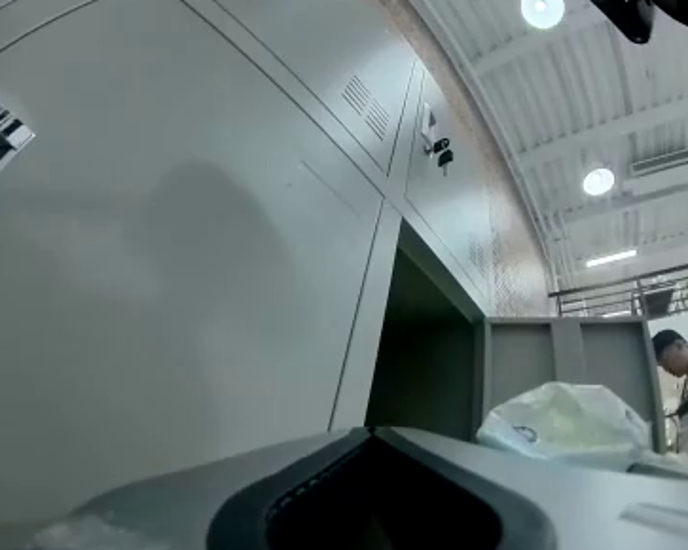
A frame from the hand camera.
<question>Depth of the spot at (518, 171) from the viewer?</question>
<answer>3.74 m</answer>
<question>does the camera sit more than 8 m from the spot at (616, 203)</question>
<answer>no</answer>
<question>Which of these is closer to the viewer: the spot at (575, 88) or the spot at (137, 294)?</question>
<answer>the spot at (137, 294)</answer>
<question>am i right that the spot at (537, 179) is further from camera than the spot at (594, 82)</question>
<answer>yes</answer>
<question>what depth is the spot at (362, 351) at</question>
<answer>0.20 m</answer>
